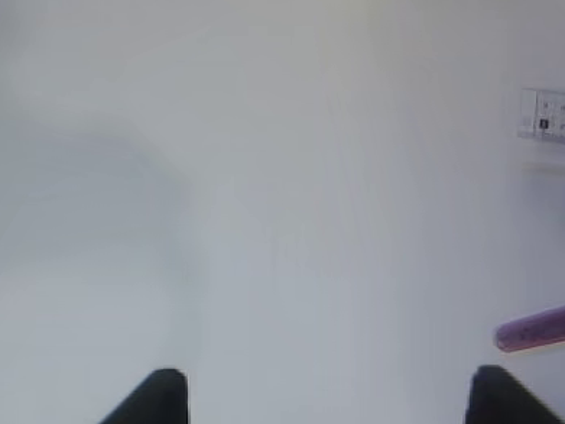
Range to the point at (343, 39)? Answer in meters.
Around 0.414 meters
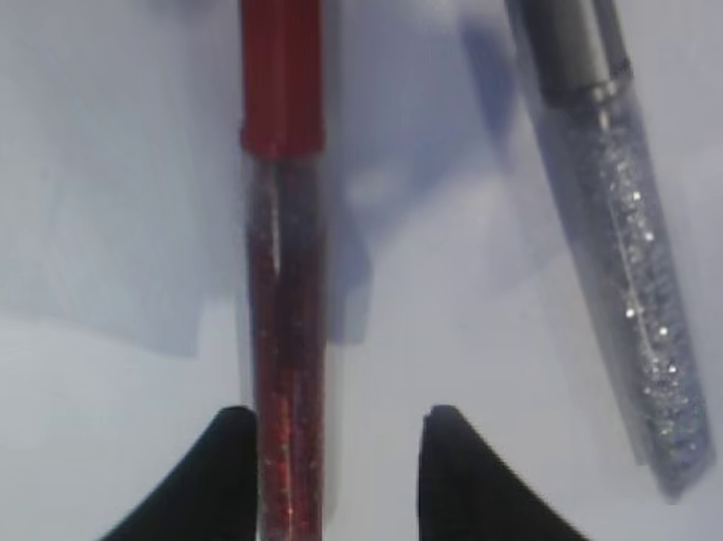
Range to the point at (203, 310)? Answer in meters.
Around 0.140 meters
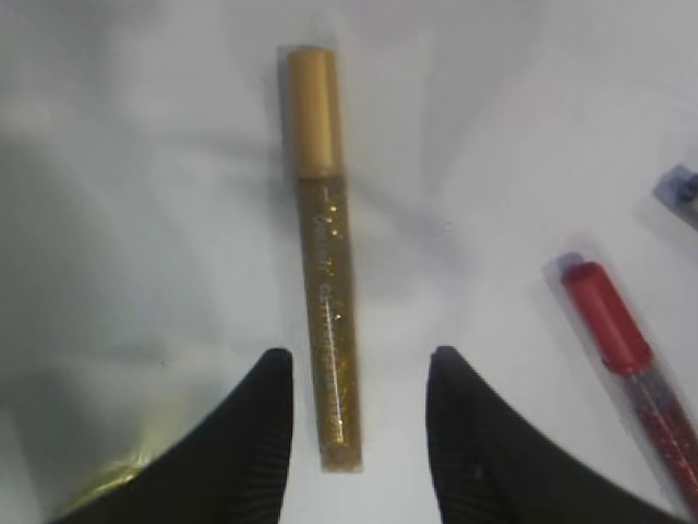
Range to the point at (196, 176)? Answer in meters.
Around 0.157 meters
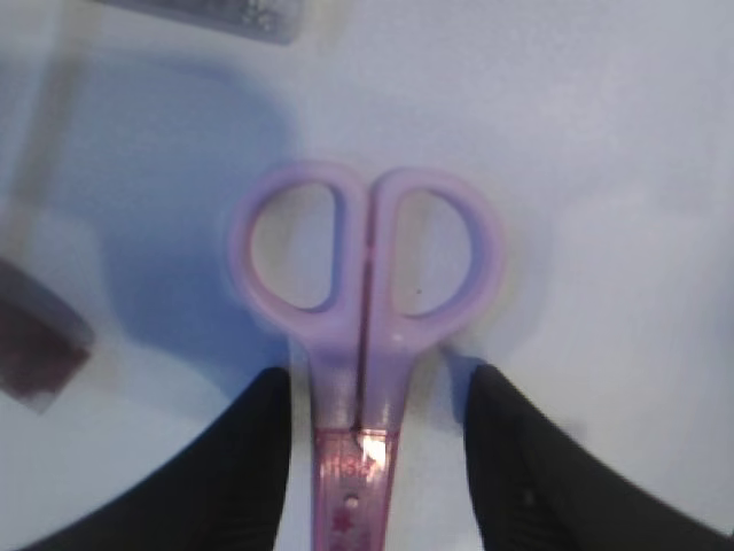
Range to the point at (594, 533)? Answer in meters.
Around 0.064 meters
